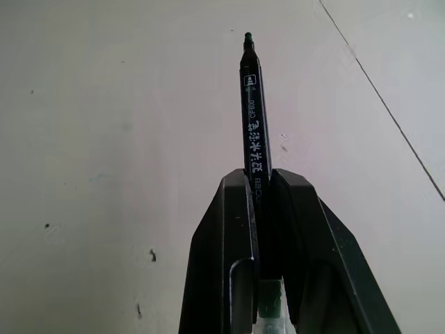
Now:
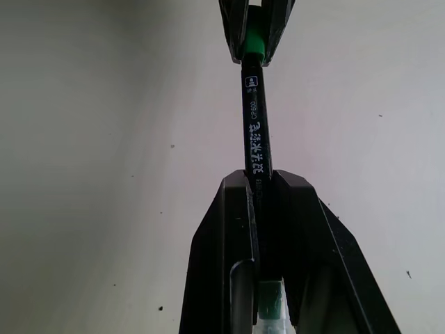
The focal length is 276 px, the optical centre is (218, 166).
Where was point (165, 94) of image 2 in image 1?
[16, 53]
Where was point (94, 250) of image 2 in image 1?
out of view
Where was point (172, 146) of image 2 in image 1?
[32, 91]
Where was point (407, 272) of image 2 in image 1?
hidden
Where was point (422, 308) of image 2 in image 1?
[281, 150]
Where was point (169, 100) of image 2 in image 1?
[22, 57]
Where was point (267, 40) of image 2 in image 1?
out of view
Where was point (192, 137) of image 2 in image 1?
[50, 79]
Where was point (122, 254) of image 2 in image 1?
out of view
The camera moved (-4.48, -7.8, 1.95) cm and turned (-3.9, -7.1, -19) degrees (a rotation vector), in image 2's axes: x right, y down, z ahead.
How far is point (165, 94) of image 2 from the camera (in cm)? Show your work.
Same point in image 1: (16, 53)
Lens distortion: small
With the camera's turn undone = (16, 53) rotated by (3.9, 7.1, 19) degrees = (105, -13)
Disparity in y = -13 - 94 = -107 px
Pixels from centre = -13 - 166 = -179 px
Depth = (focal length * move down - pixels from centre * move ahead) / disparity = (276 * (-7.8) - (-179) * 1.95) / (-107) = (-2152.8 - (-349.05)) / (-107) = -1803.75 / (-107) = 16.9 cm
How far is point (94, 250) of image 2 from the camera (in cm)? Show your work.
Same point in image 1: out of view, so can't triangulate
Depth ≈ 12.5 cm
